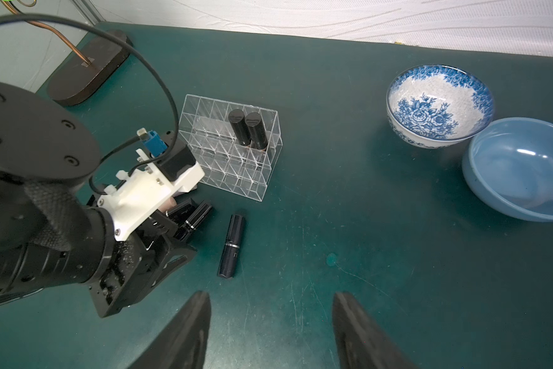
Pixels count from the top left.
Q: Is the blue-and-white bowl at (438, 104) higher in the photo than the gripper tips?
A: yes
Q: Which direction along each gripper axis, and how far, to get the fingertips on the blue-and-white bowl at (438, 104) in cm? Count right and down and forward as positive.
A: +24.6, -4.7, +26.1
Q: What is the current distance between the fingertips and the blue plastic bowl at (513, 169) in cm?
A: 36.8
